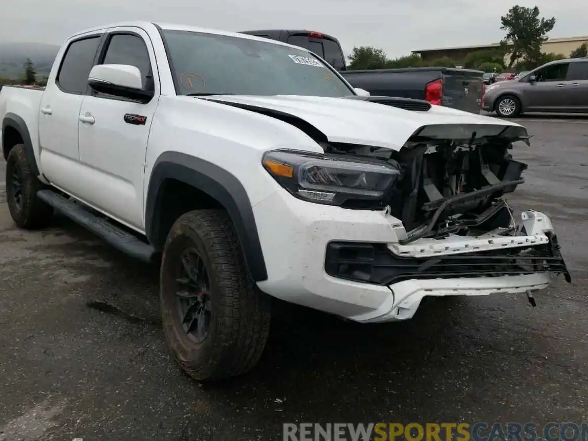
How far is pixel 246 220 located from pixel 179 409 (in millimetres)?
959

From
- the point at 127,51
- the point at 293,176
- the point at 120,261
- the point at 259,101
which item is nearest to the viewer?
the point at 293,176

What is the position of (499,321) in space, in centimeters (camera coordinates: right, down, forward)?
(131, 65, 350)

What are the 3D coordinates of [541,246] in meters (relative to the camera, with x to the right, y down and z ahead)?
(1.25, 0.13, 2.76)

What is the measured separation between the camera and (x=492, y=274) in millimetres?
2496

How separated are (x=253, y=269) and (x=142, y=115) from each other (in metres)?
1.37

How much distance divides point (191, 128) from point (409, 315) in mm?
1381

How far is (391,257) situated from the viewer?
2245 mm

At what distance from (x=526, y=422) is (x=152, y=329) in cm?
208

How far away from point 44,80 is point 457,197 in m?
3.97

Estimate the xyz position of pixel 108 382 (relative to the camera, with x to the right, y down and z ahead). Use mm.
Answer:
(-915, 802, 2702)

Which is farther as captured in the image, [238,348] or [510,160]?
[510,160]

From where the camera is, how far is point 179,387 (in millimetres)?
2678

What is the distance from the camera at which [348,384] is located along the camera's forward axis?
8.99ft

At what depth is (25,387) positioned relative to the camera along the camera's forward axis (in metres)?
2.64

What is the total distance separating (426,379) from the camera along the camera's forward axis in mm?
2819

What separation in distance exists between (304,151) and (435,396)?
1.38 metres

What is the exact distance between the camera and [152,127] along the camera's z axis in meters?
3.00

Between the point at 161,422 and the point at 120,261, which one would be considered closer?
the point at 161,422

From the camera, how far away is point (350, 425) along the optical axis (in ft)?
7.96

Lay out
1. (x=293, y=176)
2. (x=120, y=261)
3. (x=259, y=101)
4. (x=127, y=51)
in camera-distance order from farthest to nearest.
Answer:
(x=120, y=261) → (x=127, y=51) → (x=259, y=101) → (x=293, y=176)

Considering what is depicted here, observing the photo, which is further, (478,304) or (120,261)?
(120,261)

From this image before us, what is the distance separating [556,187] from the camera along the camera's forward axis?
7387 millimetres
